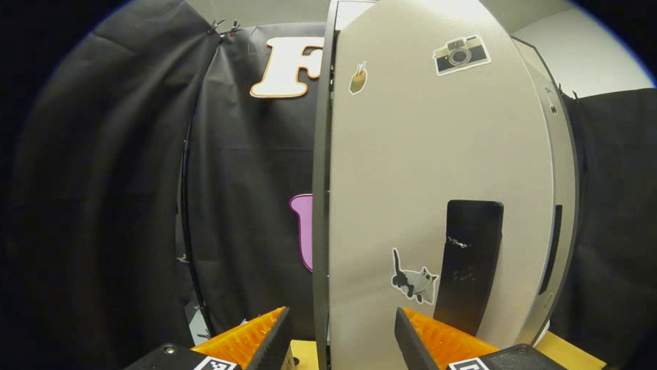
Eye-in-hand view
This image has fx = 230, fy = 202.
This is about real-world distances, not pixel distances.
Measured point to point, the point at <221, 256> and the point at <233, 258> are 1.6 inches apart.
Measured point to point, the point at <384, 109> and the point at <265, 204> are 20.5 inches apart.
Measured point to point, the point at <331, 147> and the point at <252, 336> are 10.0 inches apart.
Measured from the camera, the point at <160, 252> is 18.7 inches away.
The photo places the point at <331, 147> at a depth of 11.6 inches.
